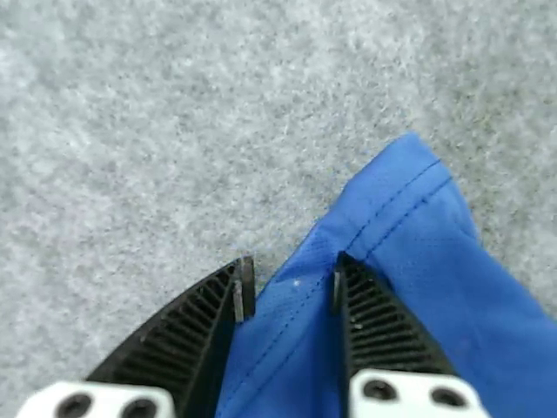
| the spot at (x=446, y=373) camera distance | 0.08 m. |
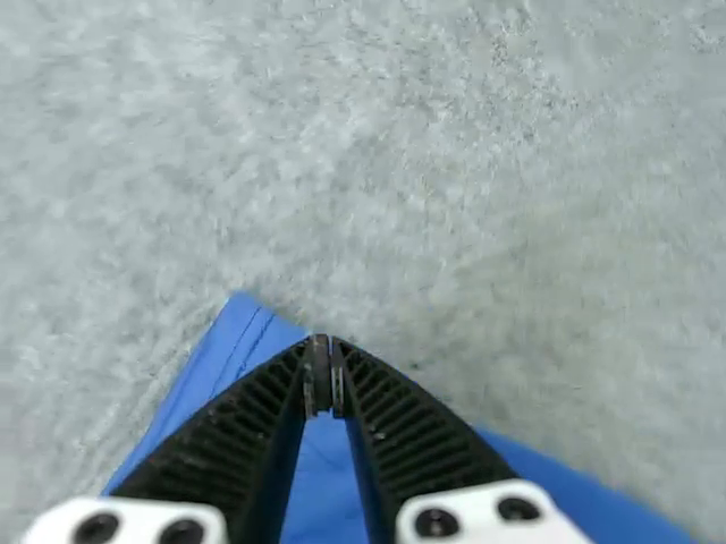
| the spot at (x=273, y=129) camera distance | 0.22 m. |
